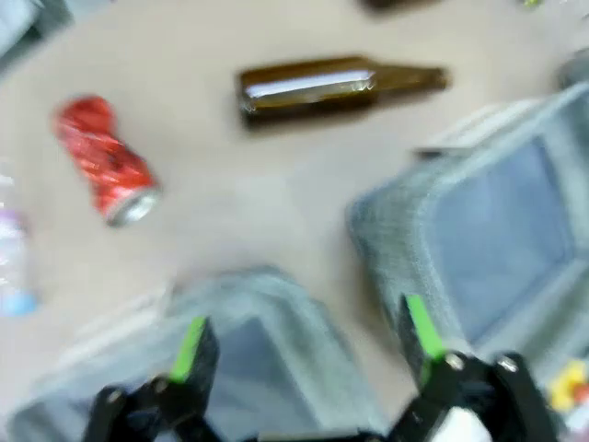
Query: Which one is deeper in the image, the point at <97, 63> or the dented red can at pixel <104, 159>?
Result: the point at <97, 63>
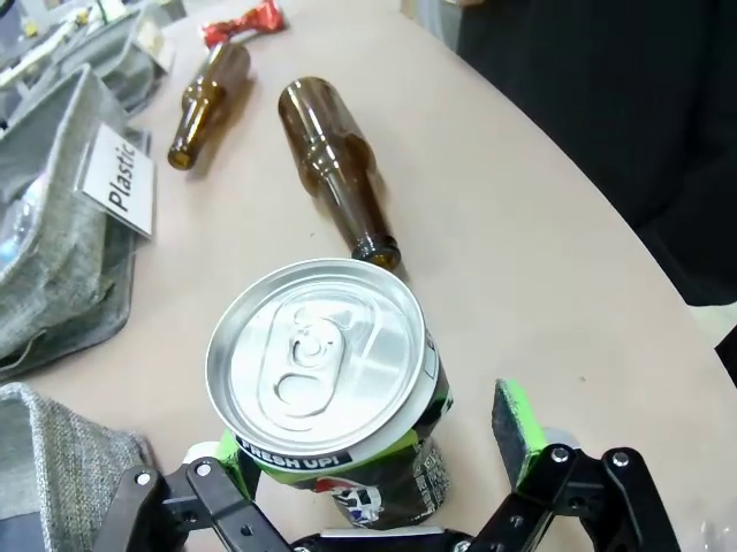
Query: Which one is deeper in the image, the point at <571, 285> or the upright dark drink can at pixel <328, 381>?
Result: the point at <571, 285>
